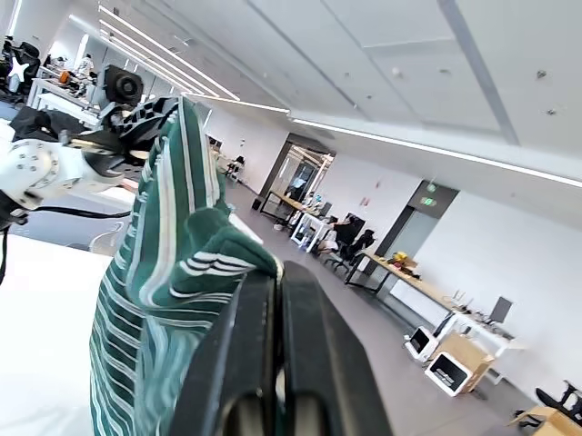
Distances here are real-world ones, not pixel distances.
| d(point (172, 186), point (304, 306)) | 7.7 cm |
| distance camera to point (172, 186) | 11.2 cm |
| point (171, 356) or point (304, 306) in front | point (304, 306) |
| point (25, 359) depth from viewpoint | 40.9 cm |
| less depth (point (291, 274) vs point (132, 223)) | point (291, 274) |
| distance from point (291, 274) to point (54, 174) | 36.8 cm |
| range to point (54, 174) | 31.7 cm |
